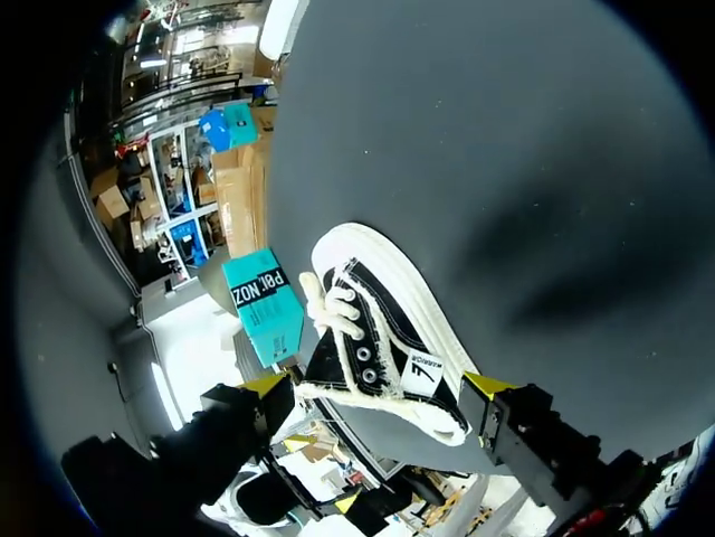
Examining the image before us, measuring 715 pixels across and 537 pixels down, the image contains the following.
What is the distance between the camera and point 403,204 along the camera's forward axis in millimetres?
194

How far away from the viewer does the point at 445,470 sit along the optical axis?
1.059ft

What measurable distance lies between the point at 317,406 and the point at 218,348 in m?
2.471

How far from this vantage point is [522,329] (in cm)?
14.7

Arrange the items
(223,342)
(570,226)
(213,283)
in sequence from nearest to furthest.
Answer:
1. (570,226)
2. (213,283)
3. (223,342)

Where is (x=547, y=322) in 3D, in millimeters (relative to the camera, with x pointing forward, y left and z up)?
(128, -121, -26)

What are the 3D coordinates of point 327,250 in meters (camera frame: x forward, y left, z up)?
(0.230, 0.045, 0.035)

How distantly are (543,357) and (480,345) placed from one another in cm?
5.9

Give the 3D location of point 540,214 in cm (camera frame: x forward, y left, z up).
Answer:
(11.0, -10.1, 4.3)

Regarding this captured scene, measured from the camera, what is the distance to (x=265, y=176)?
2.321ft

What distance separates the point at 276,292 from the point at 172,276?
3757 mm

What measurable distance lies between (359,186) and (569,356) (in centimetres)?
24.5

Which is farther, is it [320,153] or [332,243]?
[320,153]

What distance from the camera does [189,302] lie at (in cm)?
289.4

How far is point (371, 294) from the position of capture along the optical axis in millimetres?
200

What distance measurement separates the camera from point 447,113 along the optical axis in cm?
12.6

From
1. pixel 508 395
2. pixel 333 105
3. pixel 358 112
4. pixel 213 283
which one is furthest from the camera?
pixel 213 283

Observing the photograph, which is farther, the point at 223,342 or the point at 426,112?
the point at 223,342

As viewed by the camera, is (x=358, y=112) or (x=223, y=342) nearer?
(x=358, y=112)

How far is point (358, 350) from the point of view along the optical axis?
18.0 centimetres

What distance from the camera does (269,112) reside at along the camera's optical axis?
1.090 m

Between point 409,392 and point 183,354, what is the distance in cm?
385.1

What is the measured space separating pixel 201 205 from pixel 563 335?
3.235 meters
